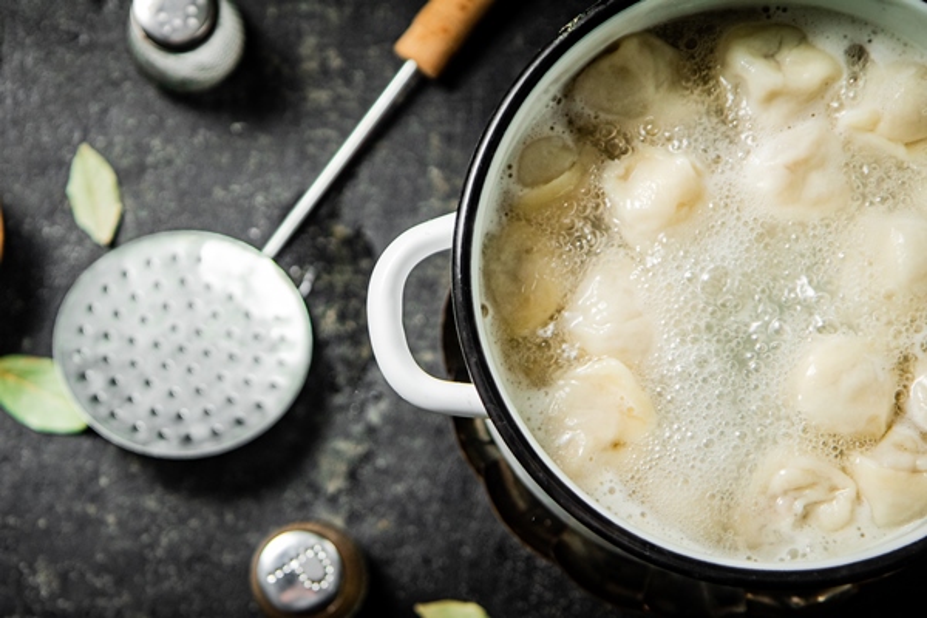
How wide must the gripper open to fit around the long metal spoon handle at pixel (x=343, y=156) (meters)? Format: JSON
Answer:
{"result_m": 0.007}
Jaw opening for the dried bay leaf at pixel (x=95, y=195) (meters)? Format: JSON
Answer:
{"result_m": 0.023}
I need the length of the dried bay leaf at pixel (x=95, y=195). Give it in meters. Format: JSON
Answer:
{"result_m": 0.048}
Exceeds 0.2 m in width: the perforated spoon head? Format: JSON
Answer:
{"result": false}
